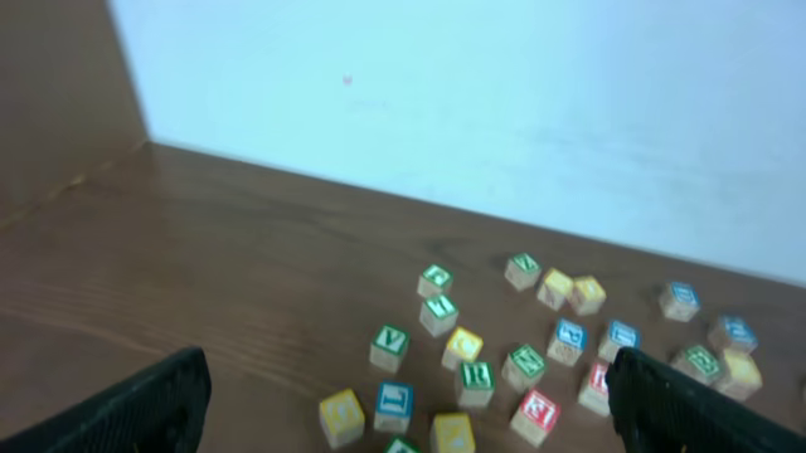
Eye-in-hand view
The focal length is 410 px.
[request] Q: fingertip offset to the block located at (340, 410) in gripper frame? [centimetres]
[reply] left: 5.5 centimetres; down: 21.9 centimetres; forward: 16.9 centimetres
